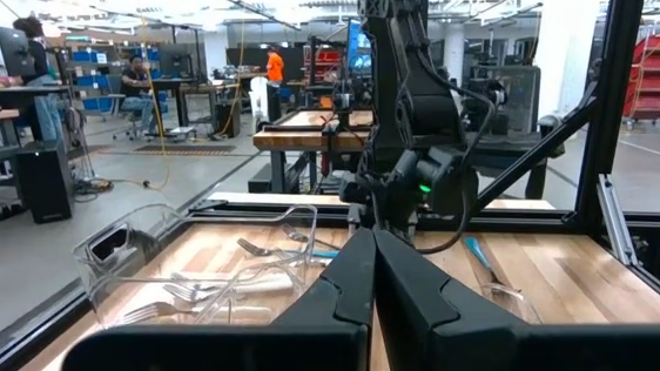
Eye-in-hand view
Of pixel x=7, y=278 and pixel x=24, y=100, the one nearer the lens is pixel x=7, y=278.
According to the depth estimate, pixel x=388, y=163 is 0.6 m from the camera.
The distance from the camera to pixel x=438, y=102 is 0.5 m.
